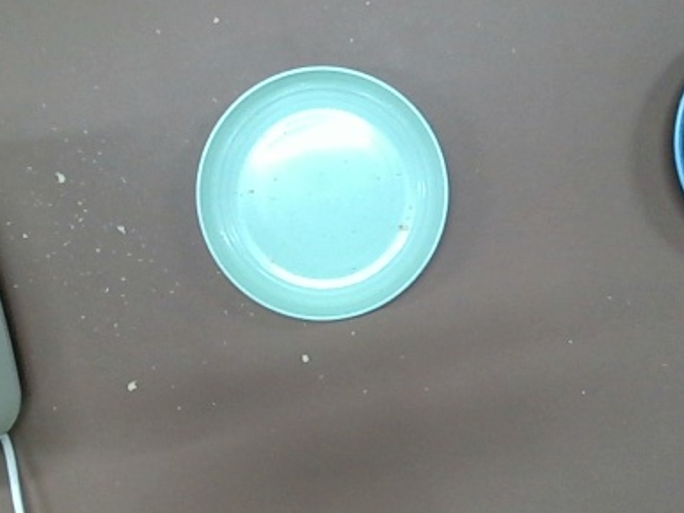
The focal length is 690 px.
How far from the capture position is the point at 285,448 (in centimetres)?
58.8

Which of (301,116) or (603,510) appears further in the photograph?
(603,510)

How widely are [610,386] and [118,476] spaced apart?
1.414ft

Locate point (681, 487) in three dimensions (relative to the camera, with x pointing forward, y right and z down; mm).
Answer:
(592, 293, 200)

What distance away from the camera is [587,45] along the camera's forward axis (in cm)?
55.4

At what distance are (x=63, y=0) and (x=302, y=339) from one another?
335 mm

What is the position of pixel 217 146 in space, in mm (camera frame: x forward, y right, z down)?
(545, -98, -87)

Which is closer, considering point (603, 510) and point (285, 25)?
point (285, 25)

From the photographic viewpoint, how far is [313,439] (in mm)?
587

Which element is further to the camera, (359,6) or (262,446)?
(262,446)

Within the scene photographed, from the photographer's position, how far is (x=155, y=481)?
591 millimetres

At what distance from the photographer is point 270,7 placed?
549 mm

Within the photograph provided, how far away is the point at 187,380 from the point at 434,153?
0.279 meters

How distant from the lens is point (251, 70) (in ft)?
1.819

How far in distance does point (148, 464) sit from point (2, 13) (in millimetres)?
393

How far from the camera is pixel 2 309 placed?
56.2 cm

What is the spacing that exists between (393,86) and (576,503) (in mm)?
388

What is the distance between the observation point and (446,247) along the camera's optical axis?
570mm

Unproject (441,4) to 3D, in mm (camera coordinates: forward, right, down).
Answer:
(550, 78, -198)

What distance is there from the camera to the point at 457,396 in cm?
58.3

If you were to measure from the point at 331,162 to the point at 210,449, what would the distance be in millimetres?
267
